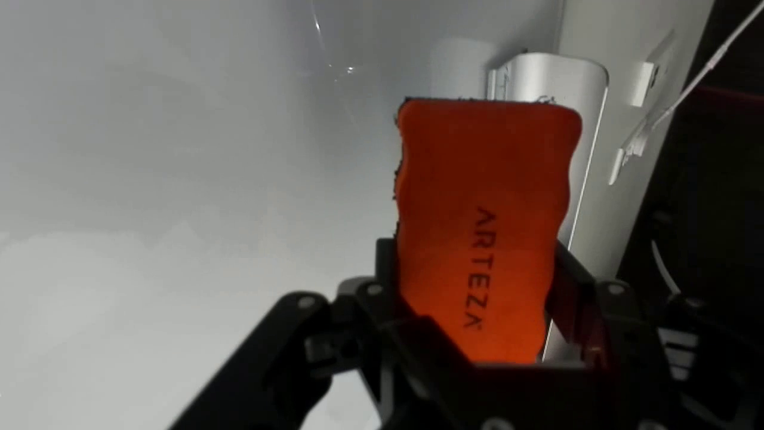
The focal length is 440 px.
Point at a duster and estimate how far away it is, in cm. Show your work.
Position in the image: (486, 179)
Edge pixels: (399, 228), (557, 234)
Size in the image = √((557 − 399)² + (234 − 228)²) = 158 px
Physical size ≈ 5.1 cm
Depth = focal length × physical size ÷ size in the image = 440 × 5.1 ÷ 158 = 14.2 cm
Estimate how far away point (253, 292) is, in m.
0.20
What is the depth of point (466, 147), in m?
0.14
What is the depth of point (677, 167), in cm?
125.0
